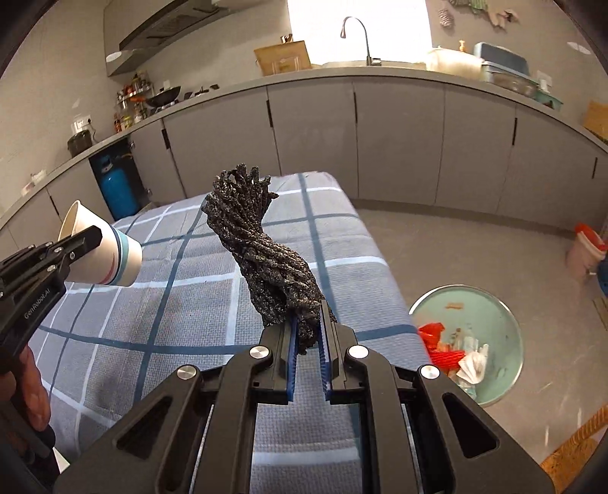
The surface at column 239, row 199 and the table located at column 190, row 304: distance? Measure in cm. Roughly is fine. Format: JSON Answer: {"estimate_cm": 18}
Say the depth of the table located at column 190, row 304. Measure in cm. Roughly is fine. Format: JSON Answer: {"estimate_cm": 26}
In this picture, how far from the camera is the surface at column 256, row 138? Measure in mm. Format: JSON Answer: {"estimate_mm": 1159}
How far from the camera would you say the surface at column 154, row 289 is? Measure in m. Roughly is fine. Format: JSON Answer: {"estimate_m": 0.28}
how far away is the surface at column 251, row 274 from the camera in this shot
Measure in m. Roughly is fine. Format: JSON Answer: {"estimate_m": 0.13}
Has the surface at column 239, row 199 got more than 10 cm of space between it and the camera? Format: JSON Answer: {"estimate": true}
